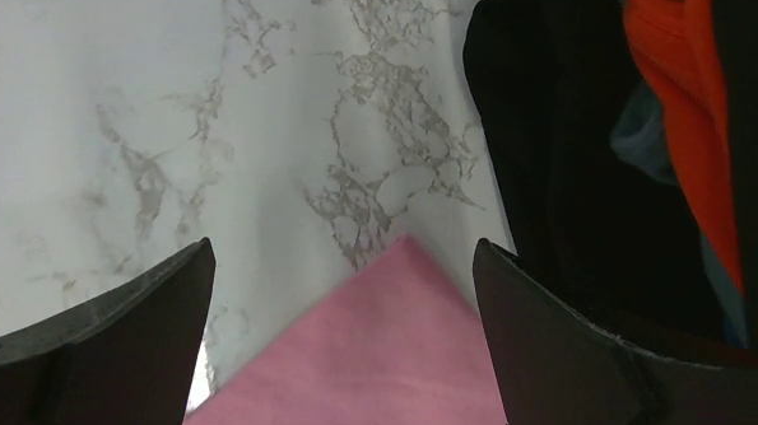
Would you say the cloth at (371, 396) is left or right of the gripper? Right
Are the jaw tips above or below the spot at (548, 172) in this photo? Below
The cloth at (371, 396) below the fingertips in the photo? Yes
